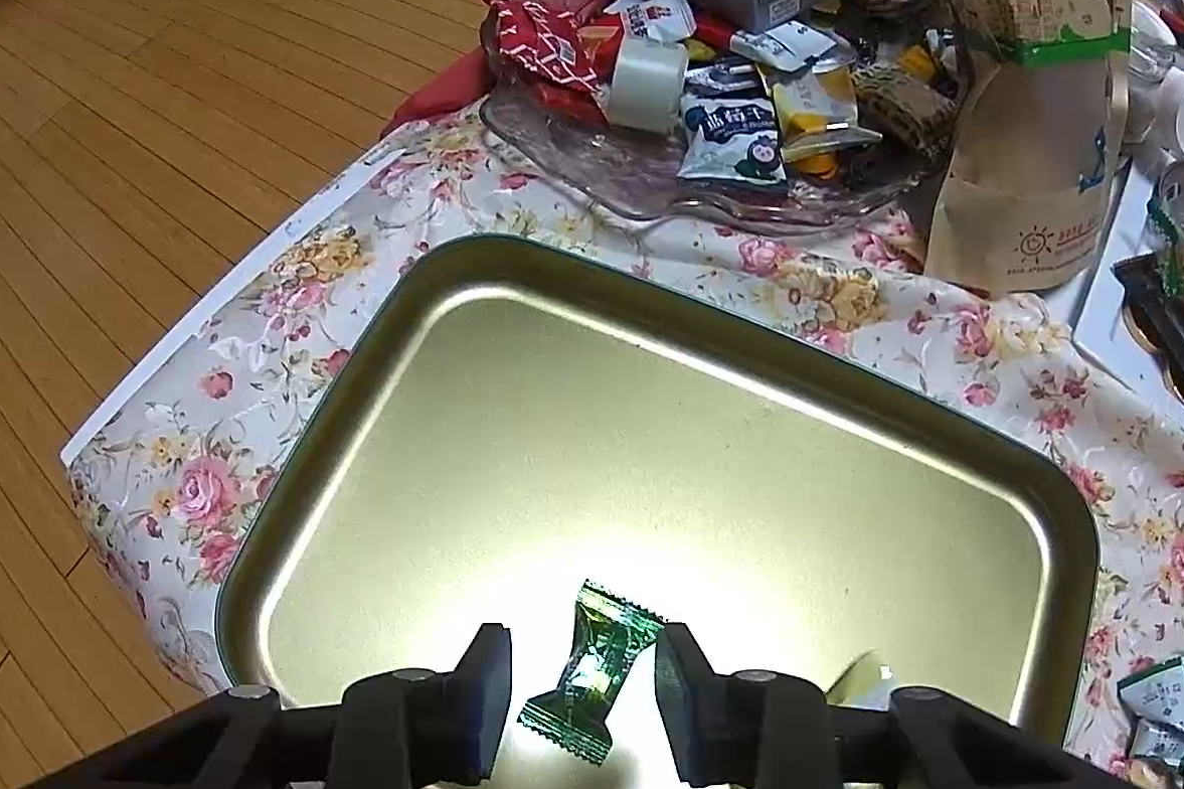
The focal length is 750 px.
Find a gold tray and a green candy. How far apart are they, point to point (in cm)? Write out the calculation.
Gold tray: pixel (337, 415), depth ≈ 28.9 cm
Green candy: pixel (590, 673), depth ≈ 26.0 cm
Offset across the image ≈ 13.8 cm
Depth offset = 28.9 - 26.0 = 2.9 cm
Straight-line distance = √(offset across the image² + depth offset²) = √(13.8² + 2.9²) = 14.1 cm
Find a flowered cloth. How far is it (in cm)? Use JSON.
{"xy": [226, 374], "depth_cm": 30.4}
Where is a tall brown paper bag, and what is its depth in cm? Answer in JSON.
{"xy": [1031, 62], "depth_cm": 24.8}
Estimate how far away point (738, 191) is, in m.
0.335
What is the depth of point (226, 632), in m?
0.243
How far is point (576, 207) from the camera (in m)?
0.331
